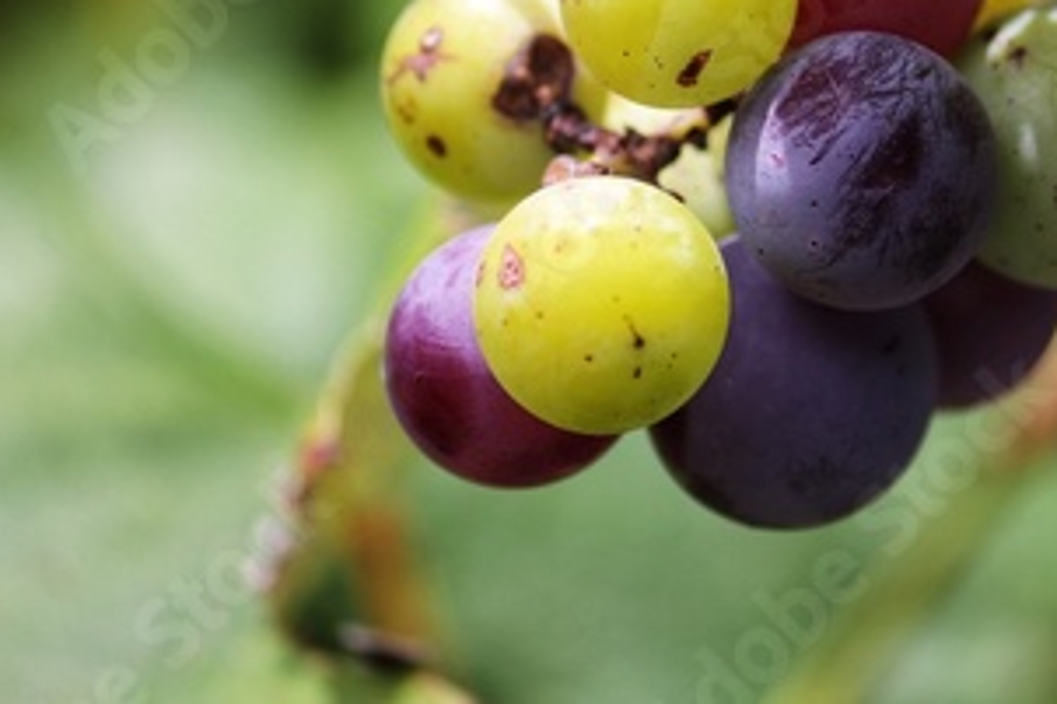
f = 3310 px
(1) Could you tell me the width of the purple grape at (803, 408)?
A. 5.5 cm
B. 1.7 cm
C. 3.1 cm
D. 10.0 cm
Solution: B
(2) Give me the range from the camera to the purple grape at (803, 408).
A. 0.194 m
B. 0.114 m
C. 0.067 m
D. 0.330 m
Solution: A
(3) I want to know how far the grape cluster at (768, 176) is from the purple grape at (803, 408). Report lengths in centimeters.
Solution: 1.5 cm.
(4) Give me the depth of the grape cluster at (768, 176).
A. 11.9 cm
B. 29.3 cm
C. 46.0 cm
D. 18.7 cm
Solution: D
